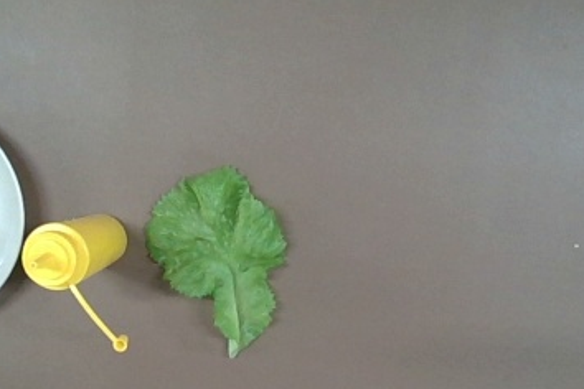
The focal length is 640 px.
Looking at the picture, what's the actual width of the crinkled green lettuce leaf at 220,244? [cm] 14.2 cm.
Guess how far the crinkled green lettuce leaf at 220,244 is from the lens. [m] 0.570 m.
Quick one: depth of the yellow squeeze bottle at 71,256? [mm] 436 mm.
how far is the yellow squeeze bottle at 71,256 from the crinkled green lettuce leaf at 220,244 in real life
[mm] 165 mm.
